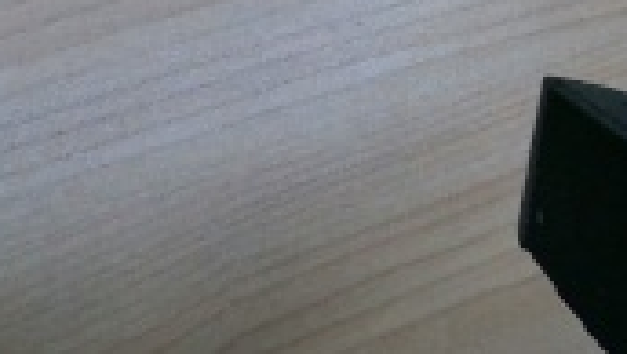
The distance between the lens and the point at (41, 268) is 12 cm.
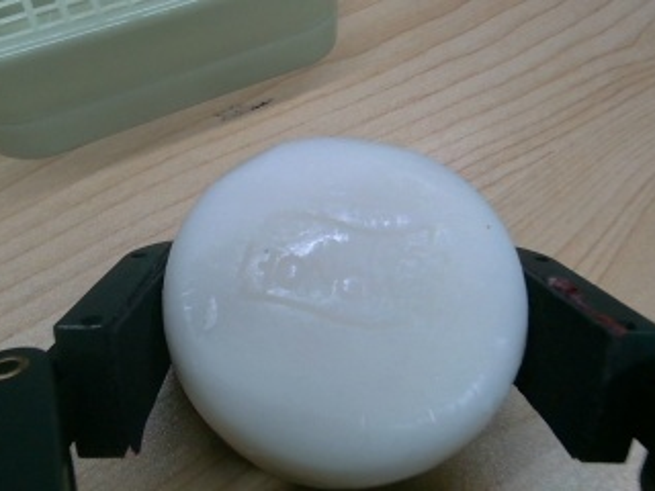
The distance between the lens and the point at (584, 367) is 7 cm.
